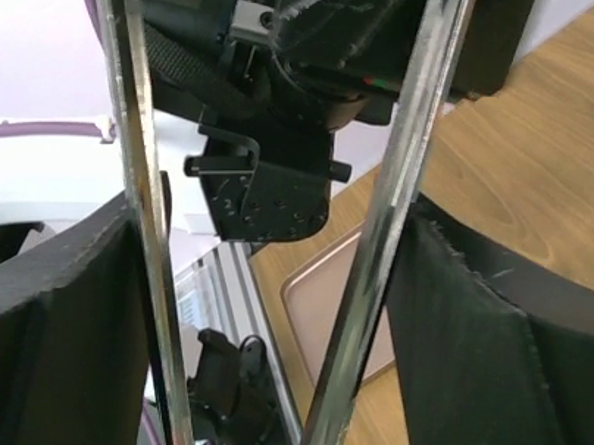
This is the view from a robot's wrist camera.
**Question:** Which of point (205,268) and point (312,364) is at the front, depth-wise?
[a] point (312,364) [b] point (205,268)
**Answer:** a

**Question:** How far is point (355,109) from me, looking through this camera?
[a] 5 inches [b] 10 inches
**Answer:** b

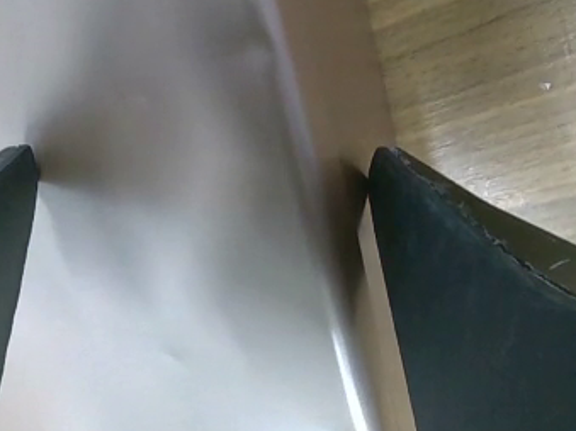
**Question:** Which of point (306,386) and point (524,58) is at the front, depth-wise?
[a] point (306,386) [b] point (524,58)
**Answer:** a

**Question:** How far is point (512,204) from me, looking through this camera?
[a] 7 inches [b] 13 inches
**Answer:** a

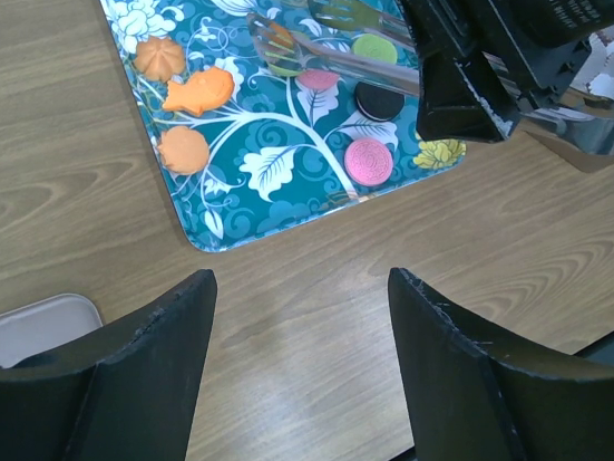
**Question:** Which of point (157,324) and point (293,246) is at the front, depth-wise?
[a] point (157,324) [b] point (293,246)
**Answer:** a

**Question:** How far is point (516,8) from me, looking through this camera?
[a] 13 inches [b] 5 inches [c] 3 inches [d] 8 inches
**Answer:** d

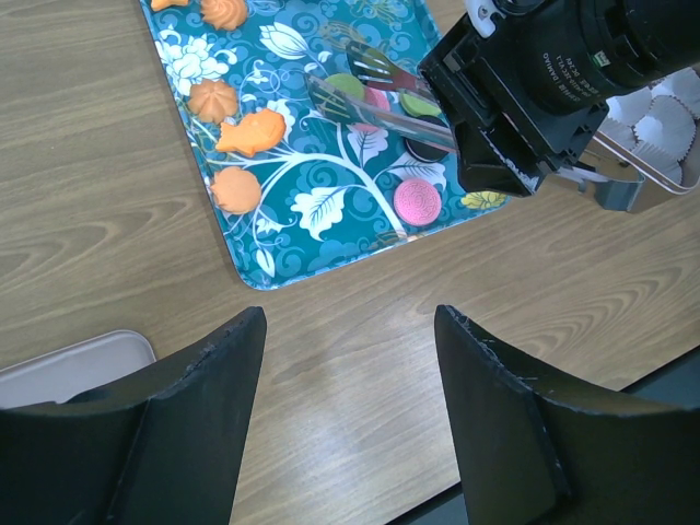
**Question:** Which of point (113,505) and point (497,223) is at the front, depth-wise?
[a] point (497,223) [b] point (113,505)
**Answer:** b

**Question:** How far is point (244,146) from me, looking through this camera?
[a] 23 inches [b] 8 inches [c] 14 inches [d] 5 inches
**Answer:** c

